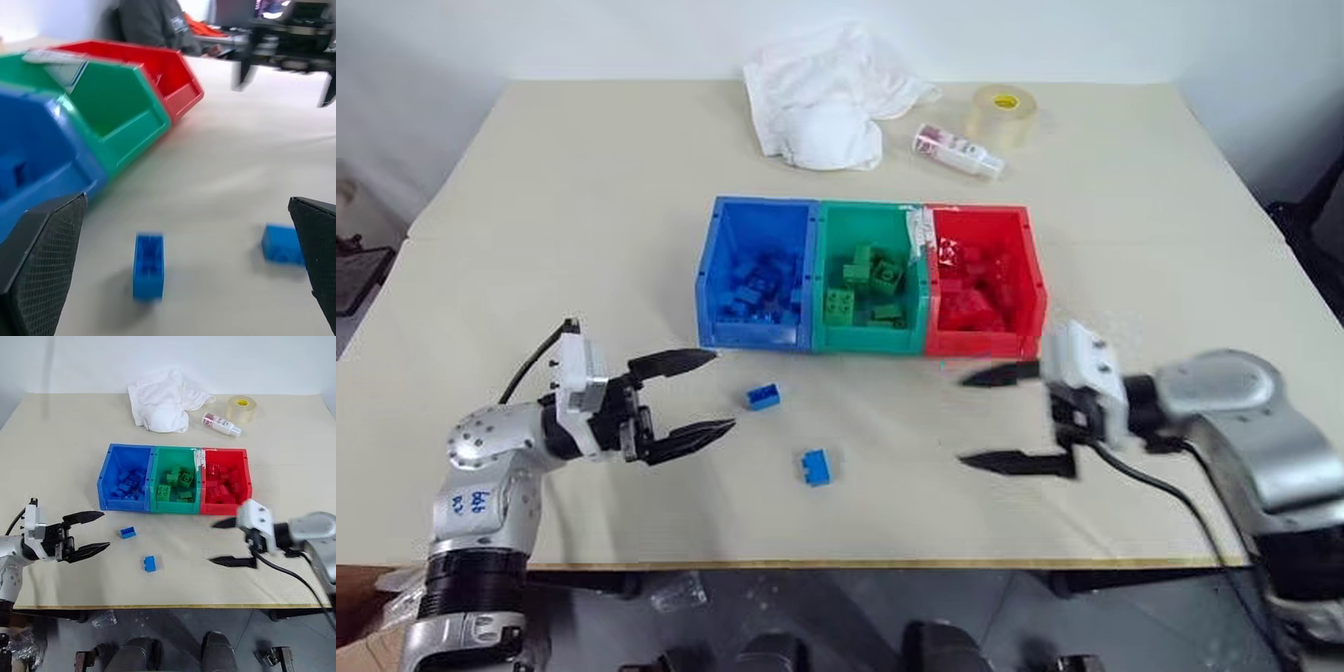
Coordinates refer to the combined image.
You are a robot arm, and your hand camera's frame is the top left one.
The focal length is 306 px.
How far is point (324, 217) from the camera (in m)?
0.081
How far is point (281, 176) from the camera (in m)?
0.291
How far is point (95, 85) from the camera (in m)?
0.310
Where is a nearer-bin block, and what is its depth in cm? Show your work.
Location: (149, 264)
Edges: (148, 233), (148, 300)
Span in pixels = 300 − 233 = 67 px
Physical span ≈ 3.7 cm
Distance = focal length × physical span / span in pixels = 306 × 3.7 / 67 = 16.9 cm
